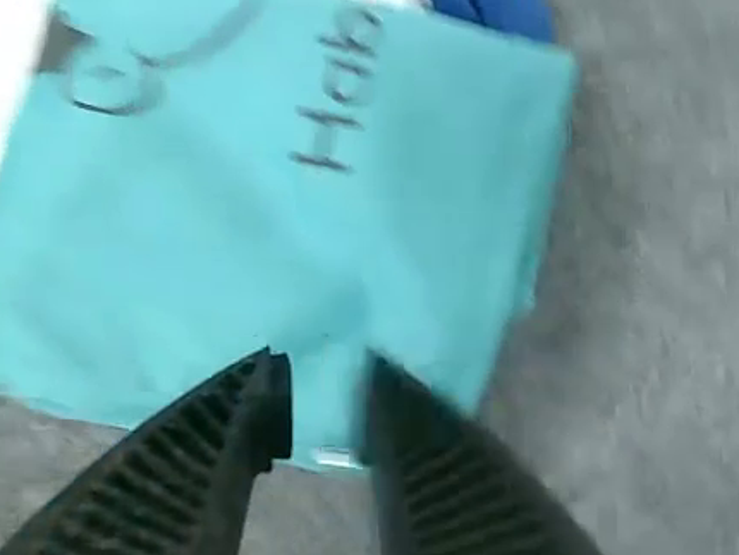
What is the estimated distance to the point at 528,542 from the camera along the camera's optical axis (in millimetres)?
91

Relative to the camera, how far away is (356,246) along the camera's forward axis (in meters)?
0.226

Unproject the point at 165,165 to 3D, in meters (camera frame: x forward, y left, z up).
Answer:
(0.227, 0.060, 0.033)

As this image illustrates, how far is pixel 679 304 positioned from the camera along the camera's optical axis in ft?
1.095

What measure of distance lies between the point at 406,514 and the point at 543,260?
24.3 cm

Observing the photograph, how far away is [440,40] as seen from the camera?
23.4 centimetres

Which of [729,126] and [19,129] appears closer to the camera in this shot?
[19,129]

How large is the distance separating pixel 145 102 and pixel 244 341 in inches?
3.03

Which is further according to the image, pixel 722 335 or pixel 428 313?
pixel 722 335

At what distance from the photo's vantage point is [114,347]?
8.68 inches

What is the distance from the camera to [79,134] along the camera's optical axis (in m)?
0.227

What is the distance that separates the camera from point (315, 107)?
0.751 ft

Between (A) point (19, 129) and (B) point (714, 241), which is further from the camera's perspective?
(B) point (714, 241)

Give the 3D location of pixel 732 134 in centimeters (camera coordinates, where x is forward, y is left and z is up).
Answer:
(33.8, -15.4, 6.1)

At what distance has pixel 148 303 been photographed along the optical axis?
0.728 feet

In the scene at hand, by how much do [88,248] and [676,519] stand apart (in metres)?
0.259

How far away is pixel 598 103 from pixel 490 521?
270mm
